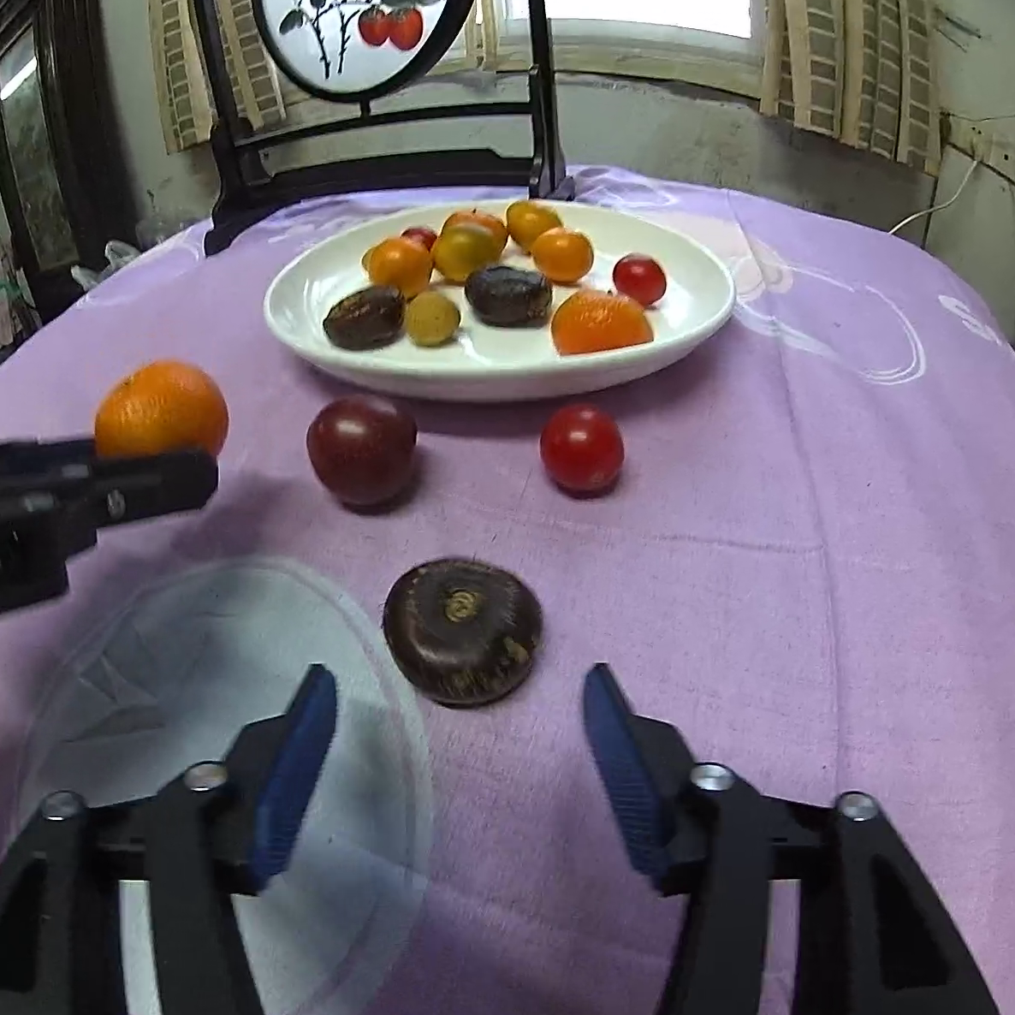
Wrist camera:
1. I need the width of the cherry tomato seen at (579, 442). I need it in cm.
2.9 centimeters
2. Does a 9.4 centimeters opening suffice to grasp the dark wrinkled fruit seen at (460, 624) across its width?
yes
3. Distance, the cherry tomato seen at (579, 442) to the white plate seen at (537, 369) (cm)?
3.0 centimeters
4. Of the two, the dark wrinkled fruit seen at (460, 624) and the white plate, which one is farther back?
the white plate
